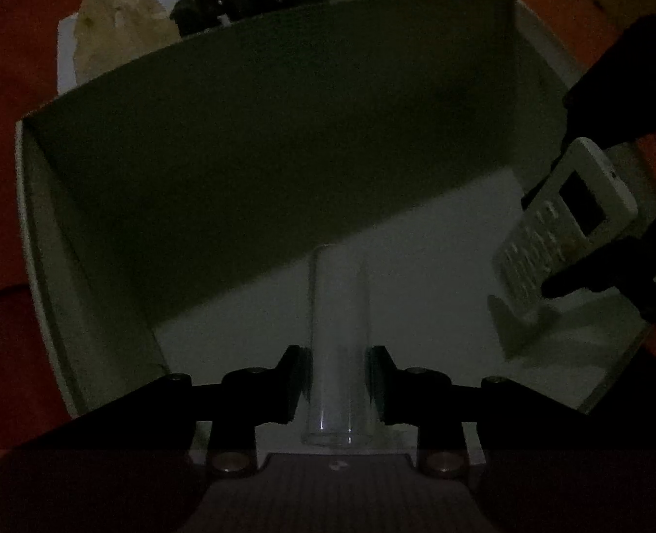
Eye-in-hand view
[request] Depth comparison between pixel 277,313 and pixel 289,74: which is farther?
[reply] Pixel 277,313
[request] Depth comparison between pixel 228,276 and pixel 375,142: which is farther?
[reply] Pixel 375,142
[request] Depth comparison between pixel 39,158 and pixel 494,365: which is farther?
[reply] Pixel 494,365
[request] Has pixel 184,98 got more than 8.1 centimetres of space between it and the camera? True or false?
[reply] True
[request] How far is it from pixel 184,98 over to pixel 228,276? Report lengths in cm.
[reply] Around 12.1 centimetres
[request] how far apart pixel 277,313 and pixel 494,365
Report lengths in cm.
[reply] Around 16.4 centimetres
